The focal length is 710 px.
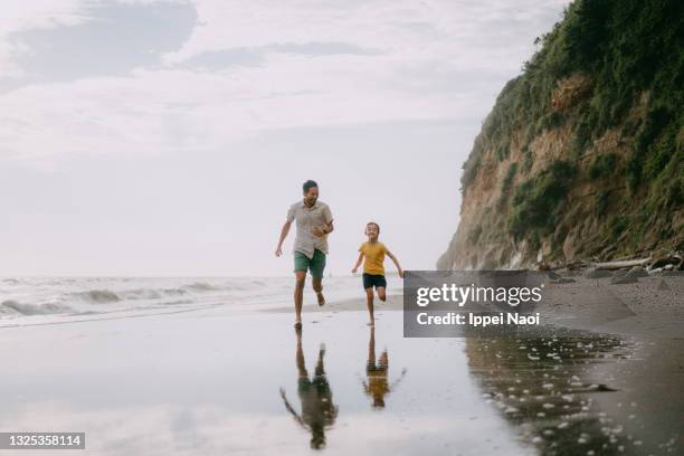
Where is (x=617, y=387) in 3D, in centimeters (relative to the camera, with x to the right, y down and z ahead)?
(167, 97, 429)

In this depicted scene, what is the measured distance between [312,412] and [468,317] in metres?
6.83

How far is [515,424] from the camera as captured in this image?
3.45 meters

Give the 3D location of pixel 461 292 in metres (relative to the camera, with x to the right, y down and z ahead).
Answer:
(2.94, 1.59, 17.45)

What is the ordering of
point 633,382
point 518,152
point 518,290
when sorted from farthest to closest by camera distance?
point 518,152 > point 518,290 > point 633,382

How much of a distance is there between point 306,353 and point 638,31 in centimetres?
2727

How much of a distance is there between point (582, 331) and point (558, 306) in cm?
394

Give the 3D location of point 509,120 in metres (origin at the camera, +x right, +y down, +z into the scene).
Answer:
(11.51, -7.43, 48.69)

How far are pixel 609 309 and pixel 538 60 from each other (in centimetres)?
3418

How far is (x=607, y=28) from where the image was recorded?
32.2m

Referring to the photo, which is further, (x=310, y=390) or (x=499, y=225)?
(x=499, y=225)

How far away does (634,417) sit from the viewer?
11.4 feet

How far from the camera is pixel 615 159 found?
31.1 meters

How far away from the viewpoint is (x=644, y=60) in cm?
2916

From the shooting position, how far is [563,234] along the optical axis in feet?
111

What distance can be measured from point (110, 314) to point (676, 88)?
22645 mm

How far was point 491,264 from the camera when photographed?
44.8 metres

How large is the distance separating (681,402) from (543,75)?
124ft

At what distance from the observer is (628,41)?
29.7 metres

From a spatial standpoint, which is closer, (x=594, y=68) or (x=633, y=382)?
(x=633, y=382)

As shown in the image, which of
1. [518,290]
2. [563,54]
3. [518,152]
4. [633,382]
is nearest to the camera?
[633,382]

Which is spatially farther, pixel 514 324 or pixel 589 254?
pixel 589 254

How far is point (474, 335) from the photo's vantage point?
8.03 metres
